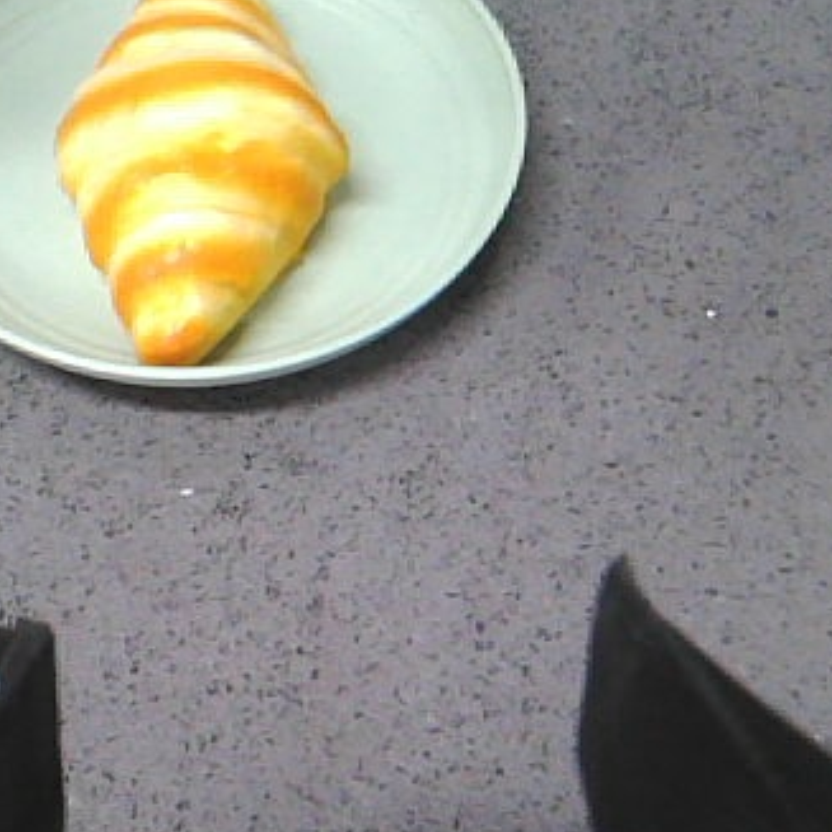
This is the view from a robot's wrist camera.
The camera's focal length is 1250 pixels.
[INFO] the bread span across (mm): 74
